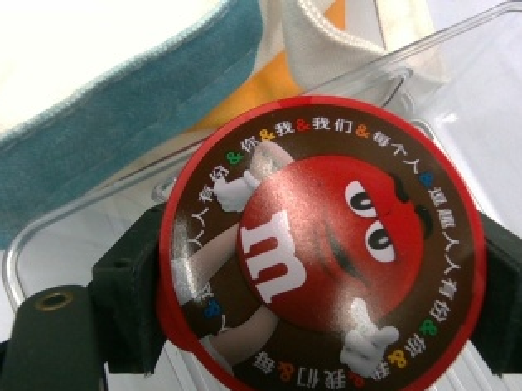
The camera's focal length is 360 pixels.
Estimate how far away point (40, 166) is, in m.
0.078
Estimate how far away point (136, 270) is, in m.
0.065
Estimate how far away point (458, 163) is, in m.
0.170
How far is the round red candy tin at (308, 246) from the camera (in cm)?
7.0
